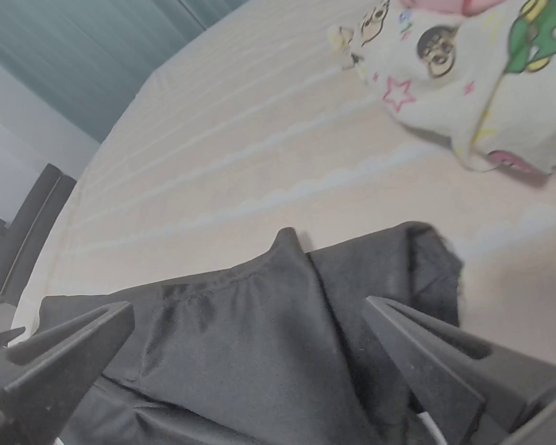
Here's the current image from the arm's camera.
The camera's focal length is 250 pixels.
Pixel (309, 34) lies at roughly 33.3cm from the camera.
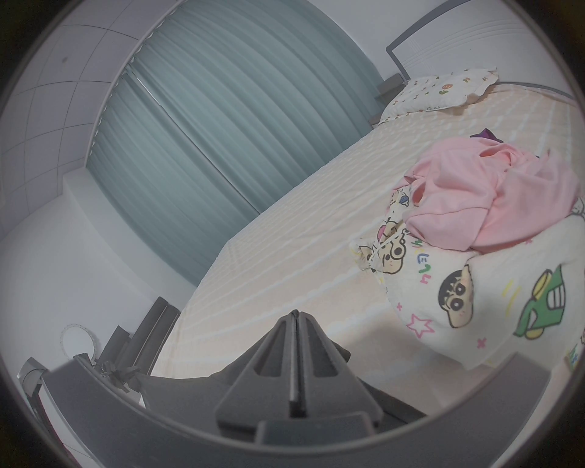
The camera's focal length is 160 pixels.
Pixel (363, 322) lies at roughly 17.1cm from the camera.
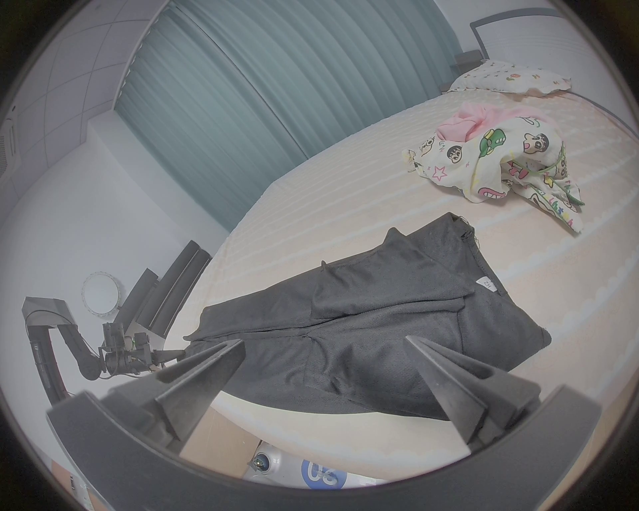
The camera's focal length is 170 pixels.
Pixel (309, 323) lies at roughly 22.4cm from the camera.
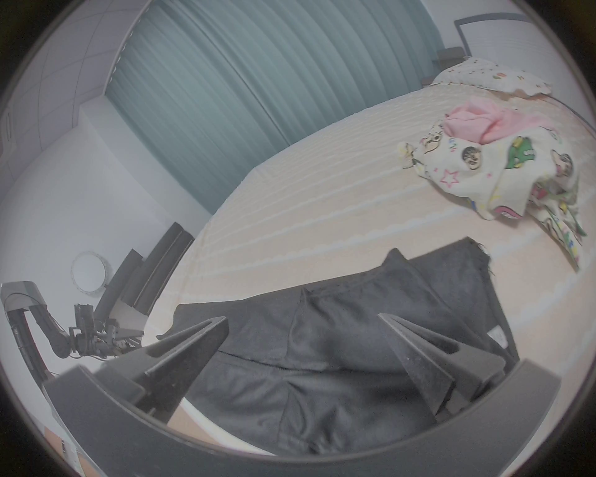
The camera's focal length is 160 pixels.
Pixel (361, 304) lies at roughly 16.0cm from the camera.
